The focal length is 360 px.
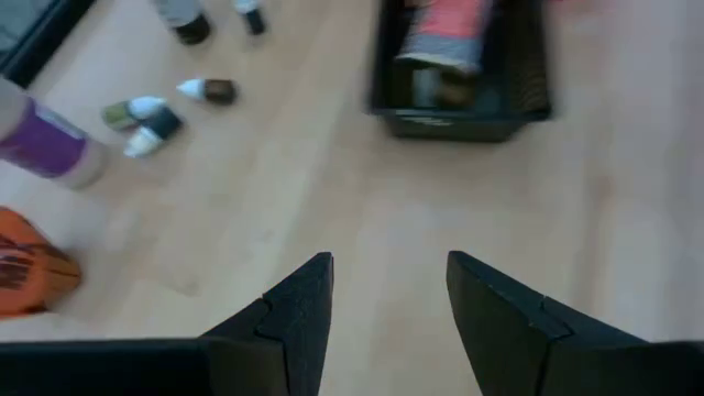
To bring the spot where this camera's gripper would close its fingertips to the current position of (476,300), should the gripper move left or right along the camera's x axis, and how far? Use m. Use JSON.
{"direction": "right", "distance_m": 0.019}

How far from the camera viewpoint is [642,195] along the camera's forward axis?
23.0 centimetres

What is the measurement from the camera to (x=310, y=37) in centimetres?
31.5

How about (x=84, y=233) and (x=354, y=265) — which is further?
(x=84, y=233)

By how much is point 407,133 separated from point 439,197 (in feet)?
0.171

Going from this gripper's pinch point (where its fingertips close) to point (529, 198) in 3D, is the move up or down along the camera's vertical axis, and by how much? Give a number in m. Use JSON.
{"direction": "up", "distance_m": 0.021}

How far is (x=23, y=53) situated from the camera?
32.9 centimetres

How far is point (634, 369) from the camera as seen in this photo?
43 millimetres

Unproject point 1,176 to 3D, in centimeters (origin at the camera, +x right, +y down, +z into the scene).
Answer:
(-29.9, -2.1, 29.9)

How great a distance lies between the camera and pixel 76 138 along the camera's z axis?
10.40 inches

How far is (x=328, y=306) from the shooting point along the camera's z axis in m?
0.096

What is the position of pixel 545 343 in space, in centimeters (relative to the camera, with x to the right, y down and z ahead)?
(3.2, 2.4, 5.9)

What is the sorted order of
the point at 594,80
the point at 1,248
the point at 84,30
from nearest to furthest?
the point at 1,248, the point at 594,80, the point at 84,30

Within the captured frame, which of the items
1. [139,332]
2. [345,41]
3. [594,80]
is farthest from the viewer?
[345,41]

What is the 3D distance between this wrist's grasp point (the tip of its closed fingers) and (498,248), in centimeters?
14.6

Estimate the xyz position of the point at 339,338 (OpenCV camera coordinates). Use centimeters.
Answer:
(-1.0, 8.5, 22.0)

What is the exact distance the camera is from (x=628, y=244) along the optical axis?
220mm

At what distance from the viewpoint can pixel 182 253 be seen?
0.254 m

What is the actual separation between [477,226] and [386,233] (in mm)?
61

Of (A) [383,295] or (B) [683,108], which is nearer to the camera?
(A) [383,295]

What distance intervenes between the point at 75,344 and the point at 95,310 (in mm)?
265

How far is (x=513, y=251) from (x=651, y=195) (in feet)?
0.325

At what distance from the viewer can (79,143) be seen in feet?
0.877

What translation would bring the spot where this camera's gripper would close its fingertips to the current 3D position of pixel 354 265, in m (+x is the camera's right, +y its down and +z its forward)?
(-0.010, 0.023, 0.126)

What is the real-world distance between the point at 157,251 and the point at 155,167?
71mm
